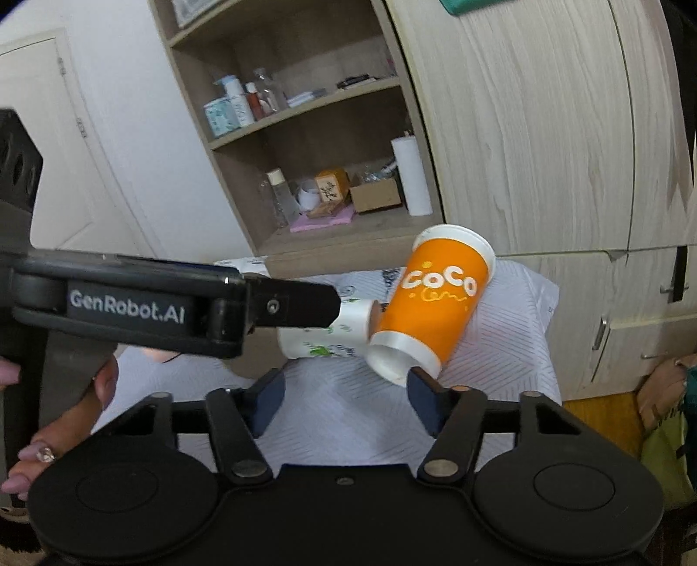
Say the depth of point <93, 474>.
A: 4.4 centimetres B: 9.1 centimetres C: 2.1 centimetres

A

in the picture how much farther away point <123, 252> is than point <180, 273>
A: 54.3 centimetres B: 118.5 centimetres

B

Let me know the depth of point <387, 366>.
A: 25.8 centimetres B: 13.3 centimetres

A

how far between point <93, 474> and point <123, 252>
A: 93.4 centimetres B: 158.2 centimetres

B

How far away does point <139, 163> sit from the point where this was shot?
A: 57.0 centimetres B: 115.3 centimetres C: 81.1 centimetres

B

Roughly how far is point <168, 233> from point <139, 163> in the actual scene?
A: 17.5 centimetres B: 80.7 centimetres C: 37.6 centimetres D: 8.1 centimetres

C

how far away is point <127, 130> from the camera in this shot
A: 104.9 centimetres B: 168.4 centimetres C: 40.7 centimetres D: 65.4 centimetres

A

